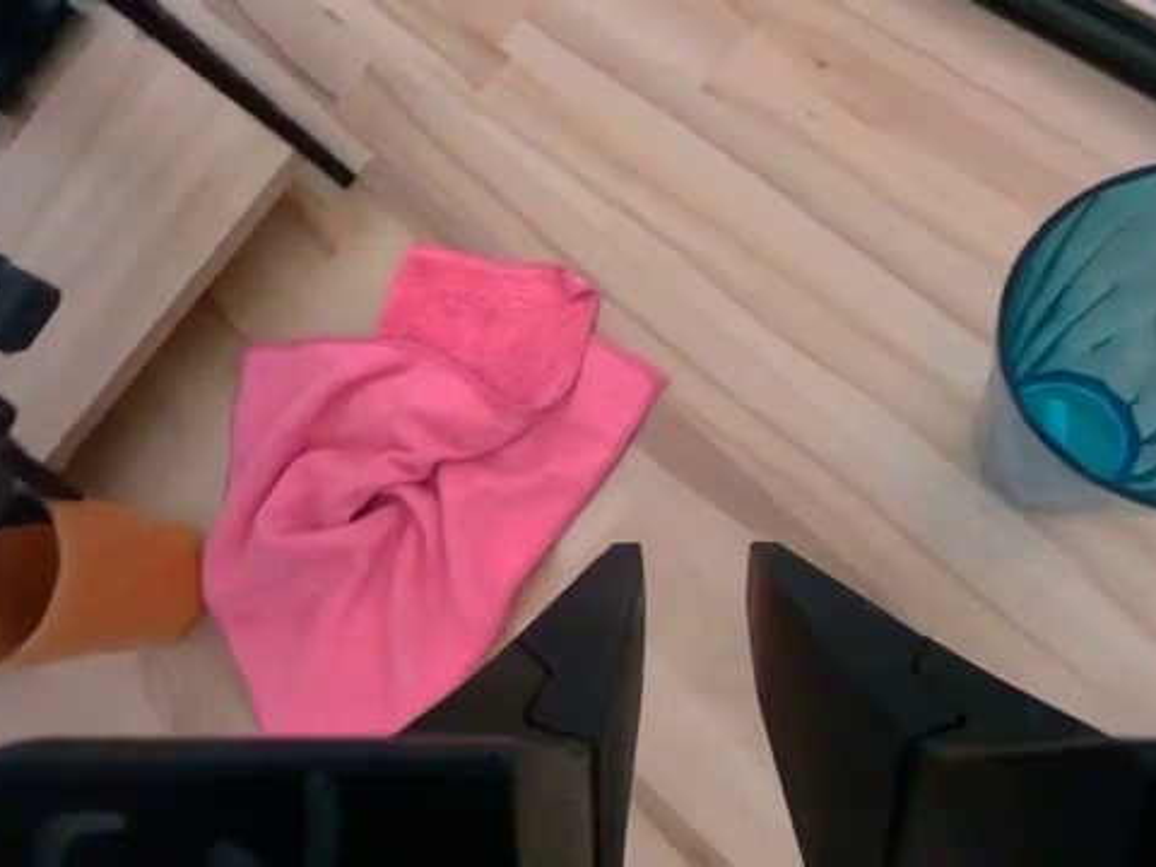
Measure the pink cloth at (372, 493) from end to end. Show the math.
Real size ≈ 27.1 cm
Edge pixels: (246, 680), (527, 268)
Apparent size = sqrt((527 - 246)^2 + (680 - 268)^2) = 499 px
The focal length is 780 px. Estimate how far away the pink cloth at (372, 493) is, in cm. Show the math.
Distance from the camera = focal length * real size / apparent size = 780 * 27.1 / 499 = 42.4 cm
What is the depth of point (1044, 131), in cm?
36.3
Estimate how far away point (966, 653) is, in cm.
33.2
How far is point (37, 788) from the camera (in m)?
0.03
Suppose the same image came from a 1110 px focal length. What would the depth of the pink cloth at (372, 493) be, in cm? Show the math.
Distance from the camera = focal length * real size / apparent size = 1110 * 27.1 / 499 = 60.3 cm
